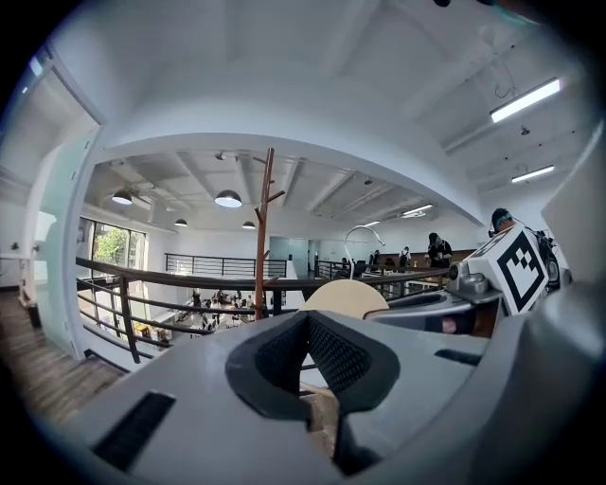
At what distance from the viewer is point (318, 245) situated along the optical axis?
356.94 inches

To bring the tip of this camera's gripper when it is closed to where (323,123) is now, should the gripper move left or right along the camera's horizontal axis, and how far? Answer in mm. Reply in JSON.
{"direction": "right", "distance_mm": 209}

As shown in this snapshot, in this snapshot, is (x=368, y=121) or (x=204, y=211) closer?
(x=368, y=121)

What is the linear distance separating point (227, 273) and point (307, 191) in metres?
6.25

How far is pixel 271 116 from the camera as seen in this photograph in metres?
1.28

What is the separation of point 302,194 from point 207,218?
5606 millimetres

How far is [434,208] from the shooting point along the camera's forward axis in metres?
5.39

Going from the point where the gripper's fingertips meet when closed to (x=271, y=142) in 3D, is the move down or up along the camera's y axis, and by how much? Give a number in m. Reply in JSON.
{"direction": "up", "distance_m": 1.125}

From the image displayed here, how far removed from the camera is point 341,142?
1487 mm

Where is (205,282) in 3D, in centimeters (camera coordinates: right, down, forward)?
(-76.3, 31.5, 95.3)

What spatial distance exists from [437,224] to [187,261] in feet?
44.76

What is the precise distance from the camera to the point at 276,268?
831.0 centimetres

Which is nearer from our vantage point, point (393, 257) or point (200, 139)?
point (200, 139)

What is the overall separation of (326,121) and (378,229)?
8898 mm

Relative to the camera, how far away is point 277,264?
8331 mm

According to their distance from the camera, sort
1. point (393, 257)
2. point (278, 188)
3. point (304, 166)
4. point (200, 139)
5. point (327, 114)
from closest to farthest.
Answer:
point (200, 139) → point (327, 114) → point (304, 166) → point (278, 188) → point (393, 257)

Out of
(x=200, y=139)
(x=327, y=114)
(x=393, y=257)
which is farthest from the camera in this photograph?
(x=393, y=257)

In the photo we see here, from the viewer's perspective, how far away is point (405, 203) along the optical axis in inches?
240.01

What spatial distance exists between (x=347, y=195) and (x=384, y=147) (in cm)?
507.9

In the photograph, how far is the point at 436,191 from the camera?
202.2cm

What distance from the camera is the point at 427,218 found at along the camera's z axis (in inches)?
237.35

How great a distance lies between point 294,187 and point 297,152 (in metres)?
4.93

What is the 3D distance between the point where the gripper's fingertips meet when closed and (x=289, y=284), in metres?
1.07

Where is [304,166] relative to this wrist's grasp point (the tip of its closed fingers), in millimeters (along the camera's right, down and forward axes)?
(-43, -2715, 4594)

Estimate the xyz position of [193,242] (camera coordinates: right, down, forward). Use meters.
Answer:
(-6.476, 0.065, 7.110)

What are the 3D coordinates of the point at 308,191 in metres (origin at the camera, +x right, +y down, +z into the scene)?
(0.134, -2.408, 6.680)

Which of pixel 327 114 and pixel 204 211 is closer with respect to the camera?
pixel 327 114
